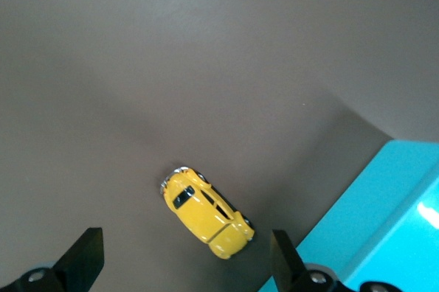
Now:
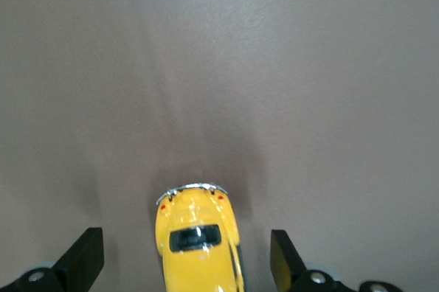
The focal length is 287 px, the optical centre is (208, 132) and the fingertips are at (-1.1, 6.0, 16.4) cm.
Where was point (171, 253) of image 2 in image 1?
[177, 210]
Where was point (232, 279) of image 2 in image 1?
[210, 206]
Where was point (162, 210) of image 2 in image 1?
[164, 194]
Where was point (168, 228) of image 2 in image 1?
[170, 200]
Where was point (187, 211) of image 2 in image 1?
[175, 188]
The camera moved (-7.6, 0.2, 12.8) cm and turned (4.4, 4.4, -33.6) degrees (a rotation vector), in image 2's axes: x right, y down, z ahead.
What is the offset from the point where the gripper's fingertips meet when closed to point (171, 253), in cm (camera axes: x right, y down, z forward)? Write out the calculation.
Same point in image 1: (177, 210)
Lens distortion: small
Without the rotation = (177, 210) rotated by (-4.4, -4.4, 33.6) degrees = (109, 196)
Shift in x = 109 − 171 = -62 px
Pixels from centre = 109 − 208 = -99 px
Depth = (focal length × move right − pixels from centre × move ahead) / shift = (287 × (-7.6) − (-99) × 12.8) / (-62) = (-2181.2 − (-1267.2)) / (-62) = -914 / (-62) = 14.7 cm
Right of the camera = (x − centre x) × depth / focal length = (171 − 208) × 14.7 / 287 = -1.9 cm
Down from the camera = (y − centre y) × depth / focal length = (253 − 132) × 14.7 / 287 = 6.2 cm
From the fingertips = (right, down, depth) − fingertips = (-1.9, 6.2, 14.7) − (-1.1, 6.0, 16.4) = (-0.8, 0.2, -1.7) cm
Between the fingers? yes
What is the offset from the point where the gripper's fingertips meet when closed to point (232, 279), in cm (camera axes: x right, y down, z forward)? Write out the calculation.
Same point in image 1: (210, 206)
Lens distortion: small
Without the rotation = (210, 206) rotated by (-4.4, -4.4, 33.6) degrees = (140, 211)
Shift in x = 140 − 232 = -92 px
Pixels from centre = 140 − 208 = -68 px
Depth = (focal length × move right − pixels from centre × move ahead) / shift = (287 × (-7.6) − (-68) × 12.8) / (-92) = (-2181.2 − (-870.4)) / (-92) = -1310.8 / (-92) = 14.2 cm
Right of the camera = (x − centre x) × depth / focal length = (232 − 208) × 14.2 / 287 = 1.2 cm
Down from the camera = (y − centre y) × depth / focal length = (279 − 132) × 14.2 / 287 = 7.3 cm
From the fingertips = (right, down, depth) − fingertips = (1.2, 7.3, 14.2) − (-1.1, 6.0, 16.4) = (2.3, 1.3, -2.2) cm
Between the fingers? maybe
